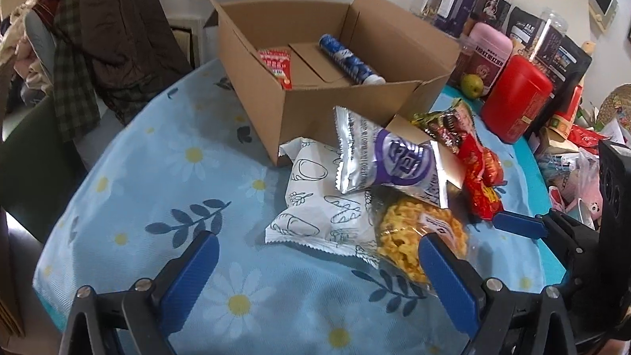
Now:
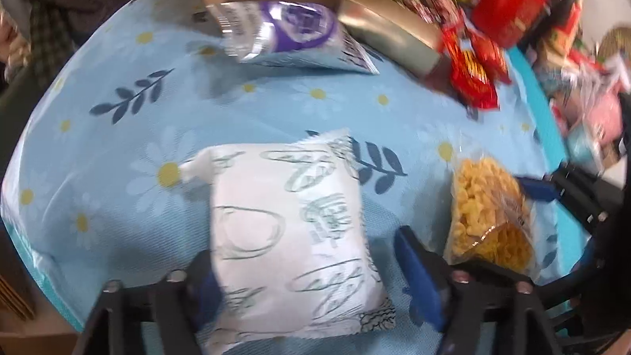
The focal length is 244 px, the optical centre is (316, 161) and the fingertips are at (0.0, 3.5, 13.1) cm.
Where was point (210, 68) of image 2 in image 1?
[266, 207]
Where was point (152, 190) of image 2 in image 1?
[225, 317]
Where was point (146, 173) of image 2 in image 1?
[217, 302]
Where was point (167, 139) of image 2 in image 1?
[234, 274]
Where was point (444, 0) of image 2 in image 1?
[463, 119]
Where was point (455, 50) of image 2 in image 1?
[470, 177]
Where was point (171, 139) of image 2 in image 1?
[238, 274]
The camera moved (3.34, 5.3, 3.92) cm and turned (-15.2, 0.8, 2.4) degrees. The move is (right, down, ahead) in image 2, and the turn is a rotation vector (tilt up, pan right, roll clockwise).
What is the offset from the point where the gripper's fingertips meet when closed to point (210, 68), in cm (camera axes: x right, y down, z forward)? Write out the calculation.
In image 1: (266, 207)
Lens distortion: too large to triangulate
Estimated depth: about 15.4 cm
Right of the camera: about -7.6 cm
Down from the camera: about -6.7 cm
From the fingertips = (right, down, depth) - fingertips = (-7.6, -6.7, 15.4) - (0.0, 3.5, 13.1) = (-7.6, -10.2, 2.3) cm
Between the fingers? no
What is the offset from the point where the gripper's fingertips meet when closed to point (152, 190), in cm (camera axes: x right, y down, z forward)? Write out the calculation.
In image 1: (225, 317)
Lens distortion: too large to triangulate
Estimated depth: about 11.3 cm
Right of the camera: about -9.2 cm
Down from the camera: about 1.6 cm
From the fingertips = (right, down, depth) - fingertips = (-9.2, 1.6, 11.3) - (0.0, 3.5, 13.1) = (-9.2, -1.9, -1.8) cm
Between the fingers? no
